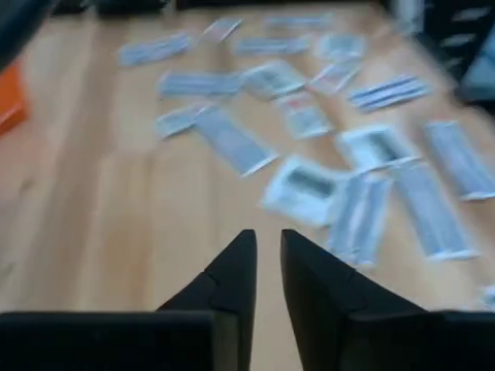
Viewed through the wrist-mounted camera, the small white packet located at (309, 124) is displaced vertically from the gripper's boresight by 4 mm up.
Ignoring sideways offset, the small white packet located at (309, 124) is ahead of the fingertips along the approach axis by 225 mm.
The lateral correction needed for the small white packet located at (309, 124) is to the right.
